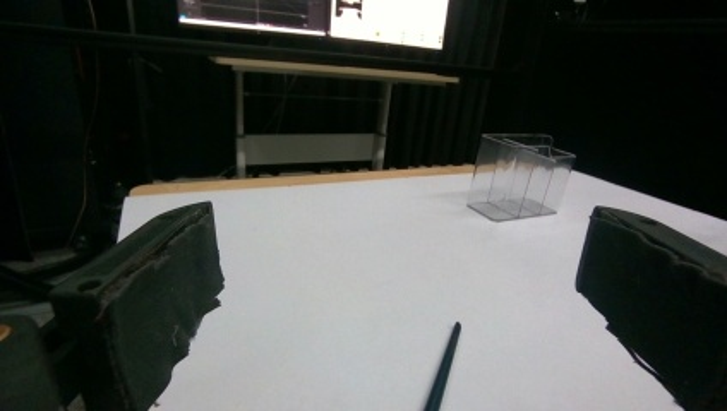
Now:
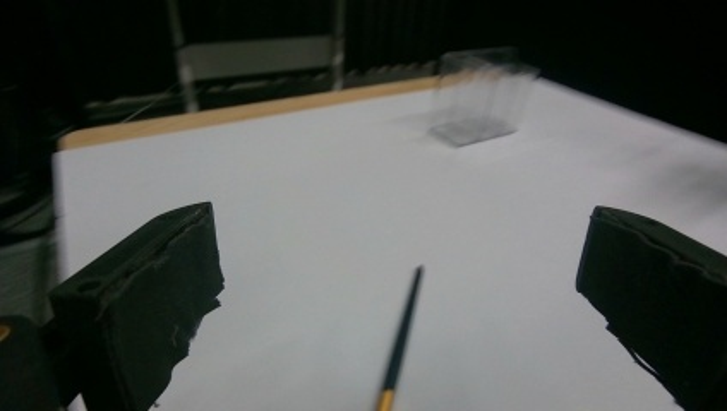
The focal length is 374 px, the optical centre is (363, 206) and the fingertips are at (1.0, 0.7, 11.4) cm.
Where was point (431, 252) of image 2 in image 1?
[467, 305]
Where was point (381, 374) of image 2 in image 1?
[420, 405]
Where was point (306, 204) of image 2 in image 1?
[343, 257]
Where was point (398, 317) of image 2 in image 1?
[435, 364]
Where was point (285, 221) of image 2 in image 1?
[321, 270]
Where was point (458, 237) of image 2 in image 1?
[497, 297]
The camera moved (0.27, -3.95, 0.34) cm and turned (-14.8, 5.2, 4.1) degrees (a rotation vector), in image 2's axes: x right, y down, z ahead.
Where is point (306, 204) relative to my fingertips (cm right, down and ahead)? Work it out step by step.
Match in image 1: (343, 257)
Lens distortion: small
Corrected for the turn = (343, 257) rotated by (14.8, -5.2, -4.1) degrees = (309, 162)
Disparity in y = 162 - 204 = -42 px
Pixels from centre = 162 - 206 = -44 px
Depth = (focal length * move down - pixels from centre * move ahead) / disparity = (374 * (-3.95) - (-44) * 0.34) / (-42) = (-1477.3 - (-14.96)) / (-42) = -1462.34 / (-42) = 34.8 cm
Right of the camera = (x - centre x) * depth / focal length = (306 - 363) * 34.8 / 374 = -5.3 cm
Down from the camera = (y - centre y) * depth / focal length = (204 - 206) * 34.8 / 374 = -0.2 cm
From the fingertips = (right, down, depth) - fingertips = (-5.3, -0.2, 34.8) - (1.0, 0.7, 11.4) = (-6.3, -0.9, 23.4) cm
Is that point where the fingertips would close? no
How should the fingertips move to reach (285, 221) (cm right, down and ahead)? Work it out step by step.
Match in image 1: (321, 270)
Lens distortion: small
Corrected for the turn = (321, 270) rotated by (14.8, -5.2, -4.1) degrees = (288, 177)
Disparity in y = 177 - 221 = -44 px
Pixels from centre = 177 - 206 = -29 px
Depth = (focal length * move down - pixels from centre * move ahead) / disparity = (374 * (-3.95) - (-29) * 0.34) / (-44) = (-1477.3 - (-9.86)) / (-44) = -1467.44 / (-44) = 33.4 cm
Right of the camera = (x - centre x) * depth / focal length = (285 - 363) * 33.4 / 374 = -7.0 cm
Down from the camera = (y - centre y) * depth / focal length = (221 - 206) * 33.4 / 374 = 1.3 cm
From the fingertips = (right, down, depth) - fingertips = (-7.0, 1.3, 33.4) - (1.0, 0.7, 11.4) = (-8.0, 0.6, 22.0) cm
Is that point where the fingertips would close? no
